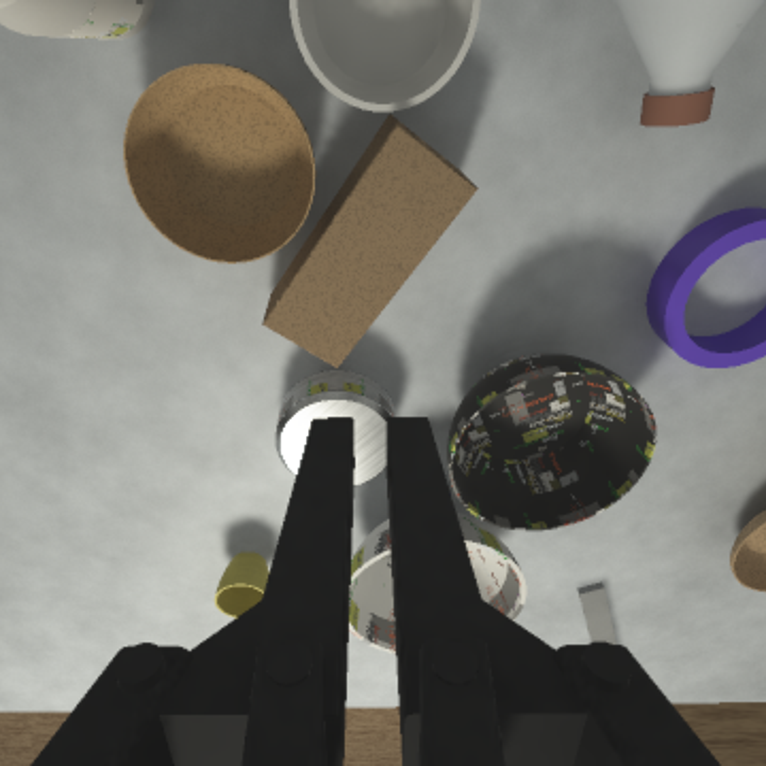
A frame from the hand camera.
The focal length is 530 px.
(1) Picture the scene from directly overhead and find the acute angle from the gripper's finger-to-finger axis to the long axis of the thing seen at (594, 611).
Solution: Approximately 70°.
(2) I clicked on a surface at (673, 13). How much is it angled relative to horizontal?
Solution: Approximately 51°.
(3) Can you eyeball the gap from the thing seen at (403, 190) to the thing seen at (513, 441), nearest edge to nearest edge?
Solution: Approximately 8.3 cm.
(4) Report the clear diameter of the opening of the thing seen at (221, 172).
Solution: Approximately 9.1 cm.
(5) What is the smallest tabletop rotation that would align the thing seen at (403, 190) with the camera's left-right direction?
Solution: Approximately 53°.
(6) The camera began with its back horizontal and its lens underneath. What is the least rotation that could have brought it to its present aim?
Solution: Approximately 33°.
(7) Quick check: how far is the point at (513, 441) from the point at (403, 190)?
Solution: Approximately 21.9 cm.
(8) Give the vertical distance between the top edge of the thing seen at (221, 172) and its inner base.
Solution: Approximately 3.7 cm.
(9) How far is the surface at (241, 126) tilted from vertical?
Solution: Approximately 90°.
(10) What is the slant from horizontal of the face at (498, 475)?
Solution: Approximately 58°.
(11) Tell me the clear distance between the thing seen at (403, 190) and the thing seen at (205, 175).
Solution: Approximately 1.1 cm.
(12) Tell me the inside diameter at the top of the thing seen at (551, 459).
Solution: Approximately 12.9 cm.
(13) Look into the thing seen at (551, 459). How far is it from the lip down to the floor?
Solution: Approximately 5.2 cm.
